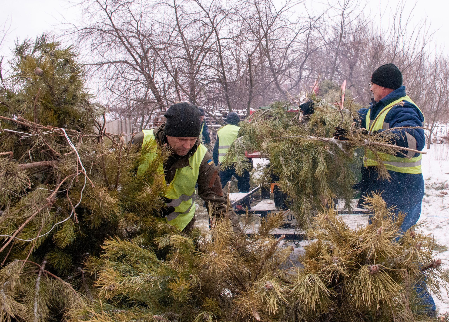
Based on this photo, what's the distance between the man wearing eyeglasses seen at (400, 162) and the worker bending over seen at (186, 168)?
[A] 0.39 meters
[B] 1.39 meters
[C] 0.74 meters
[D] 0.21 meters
B
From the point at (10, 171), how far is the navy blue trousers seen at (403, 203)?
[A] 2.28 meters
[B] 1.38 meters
A
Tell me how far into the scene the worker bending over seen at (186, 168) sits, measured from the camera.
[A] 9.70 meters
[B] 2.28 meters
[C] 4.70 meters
B
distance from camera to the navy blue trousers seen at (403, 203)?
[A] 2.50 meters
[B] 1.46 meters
A
